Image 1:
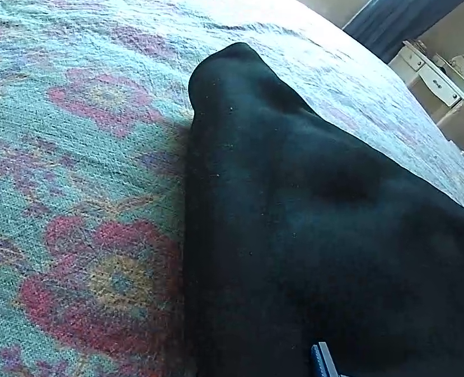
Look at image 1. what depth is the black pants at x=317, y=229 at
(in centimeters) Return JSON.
{"value_cm": 14.3}
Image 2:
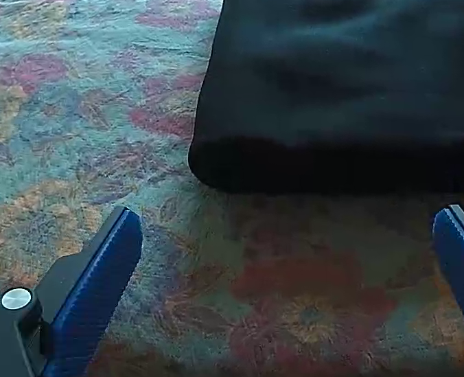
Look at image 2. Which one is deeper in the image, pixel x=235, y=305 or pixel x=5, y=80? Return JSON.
{"value": "pixel x=5, y=80"}
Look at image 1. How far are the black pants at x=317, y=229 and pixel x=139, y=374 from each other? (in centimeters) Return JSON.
{"value_cm": 9.3}
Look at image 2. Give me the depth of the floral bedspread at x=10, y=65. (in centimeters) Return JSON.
{"value_cm": 32.0}
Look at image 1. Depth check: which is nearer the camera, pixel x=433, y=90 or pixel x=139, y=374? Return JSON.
{"value": "pixel x=139, y=374"}
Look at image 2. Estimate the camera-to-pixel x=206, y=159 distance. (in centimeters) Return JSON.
{"value_cm": 21.7}
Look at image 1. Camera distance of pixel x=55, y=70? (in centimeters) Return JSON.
{"value_cm": 20.2}
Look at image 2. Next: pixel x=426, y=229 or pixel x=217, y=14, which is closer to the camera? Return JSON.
{"value": "pixel x=426, y=229"}
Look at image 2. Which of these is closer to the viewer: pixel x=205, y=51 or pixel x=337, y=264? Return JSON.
{"value": "pixel x=337, y=264"}
